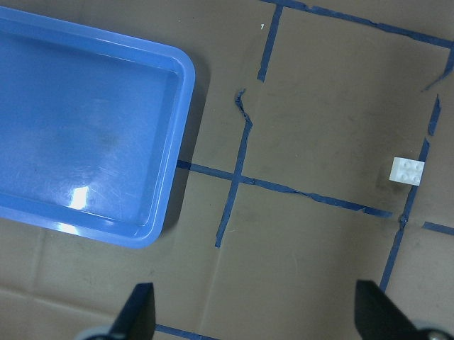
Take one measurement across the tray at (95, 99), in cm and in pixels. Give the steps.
Real span ≈ 26.3 cm
Edges: (55, 229), (100, 30)
Span in pixels = sqrt((100 - 55)^2 + (229 - 30)^2) = 204 px
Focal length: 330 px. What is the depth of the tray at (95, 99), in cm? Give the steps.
Depth = focal length * real span / span in pixels = 330 * 26.3 / 204 = 42.5 cm
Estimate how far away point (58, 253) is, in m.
0.47
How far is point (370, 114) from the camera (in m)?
0.44
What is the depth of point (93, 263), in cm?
46.7
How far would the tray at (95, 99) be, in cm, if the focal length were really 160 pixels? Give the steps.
Depth = focal length * real span / span in pixels = 160 * 26.3 / 204 = 20.6 cm
